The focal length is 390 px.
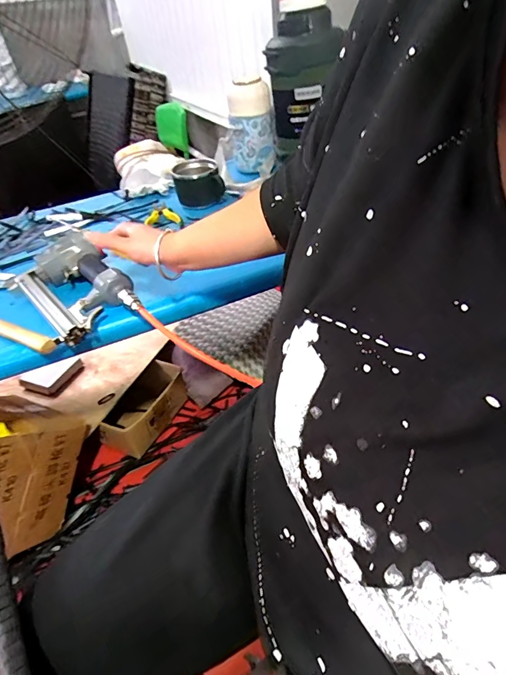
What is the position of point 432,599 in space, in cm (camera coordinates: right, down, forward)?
(7.1, 10.4, 15.5)

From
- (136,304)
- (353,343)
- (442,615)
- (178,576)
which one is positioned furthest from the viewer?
(136,304)

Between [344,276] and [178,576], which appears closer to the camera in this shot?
[344,276]

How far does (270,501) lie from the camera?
11.66 inches

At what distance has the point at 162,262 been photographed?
0.52m

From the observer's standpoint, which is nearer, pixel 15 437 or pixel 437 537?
pixel 437 537

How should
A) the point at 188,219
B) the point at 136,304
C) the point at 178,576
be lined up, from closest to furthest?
1. the point at 178,576
2. the point at 136,304
3. the point at 188,219

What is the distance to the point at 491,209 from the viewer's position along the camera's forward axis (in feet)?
0.56

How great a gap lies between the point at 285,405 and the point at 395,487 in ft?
0.24

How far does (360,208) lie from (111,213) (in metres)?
0.88

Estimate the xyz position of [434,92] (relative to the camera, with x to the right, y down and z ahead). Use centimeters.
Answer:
(8.2, -11.1, 17.6)

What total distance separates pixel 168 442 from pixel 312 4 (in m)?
0.96

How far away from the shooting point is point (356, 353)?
0.20m

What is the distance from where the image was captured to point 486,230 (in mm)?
174

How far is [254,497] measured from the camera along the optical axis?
1.045 ft

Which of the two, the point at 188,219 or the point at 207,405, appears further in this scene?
the point at 207,405

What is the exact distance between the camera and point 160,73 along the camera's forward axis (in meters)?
2.02

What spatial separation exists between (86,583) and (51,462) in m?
0.56

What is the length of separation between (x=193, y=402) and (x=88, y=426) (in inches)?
11.84

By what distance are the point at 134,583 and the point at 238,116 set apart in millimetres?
959

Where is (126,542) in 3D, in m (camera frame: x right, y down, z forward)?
(-0.107, 0.173, 0.327)

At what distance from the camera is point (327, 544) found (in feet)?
0.68

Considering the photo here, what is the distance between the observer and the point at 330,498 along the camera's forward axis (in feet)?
0.65
